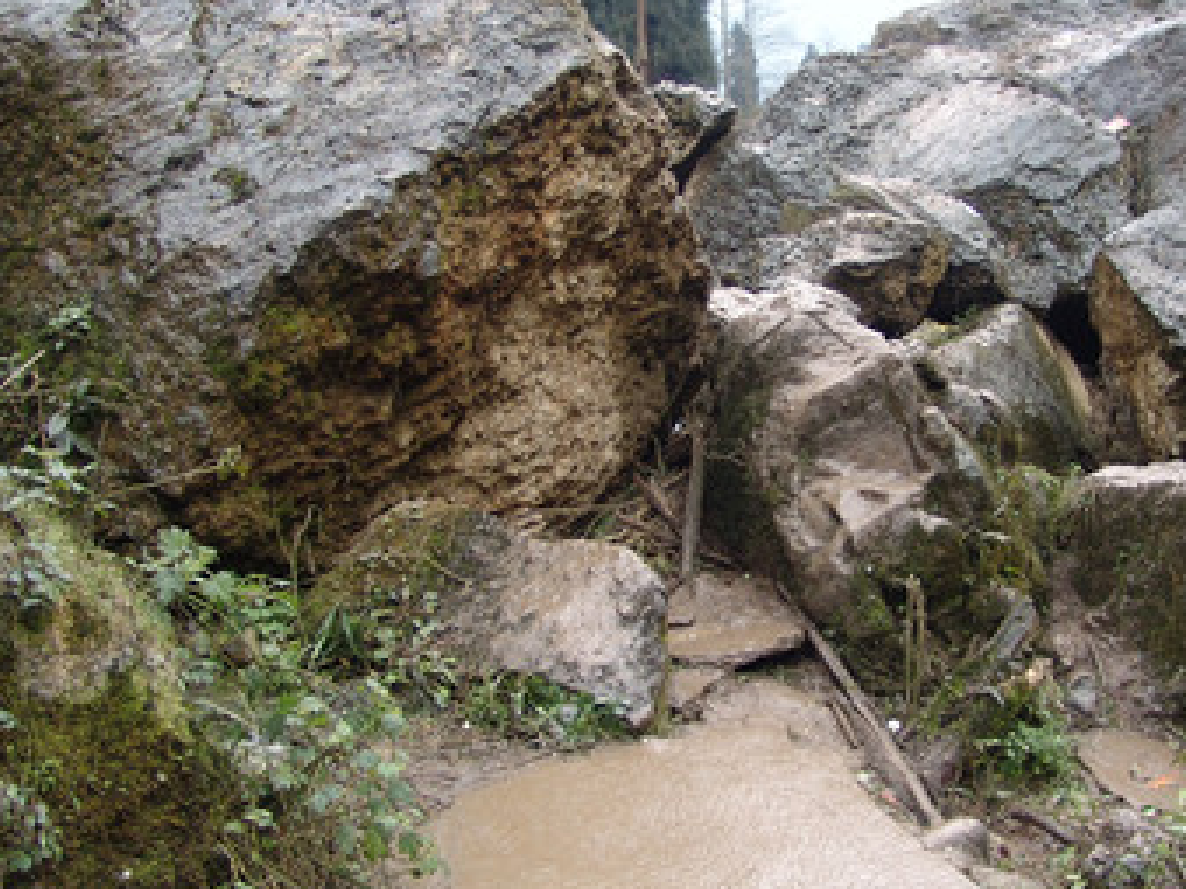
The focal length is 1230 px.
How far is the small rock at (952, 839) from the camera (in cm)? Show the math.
Edge pixels: (922, 841), (991, 841)
Physical size ≈ 23.6 cm
Size in the image = 991 − 922 = 69 px
Depth = focal length × physical size / size in the image = 1230 × 23.6 / 69 = 420.7 cm
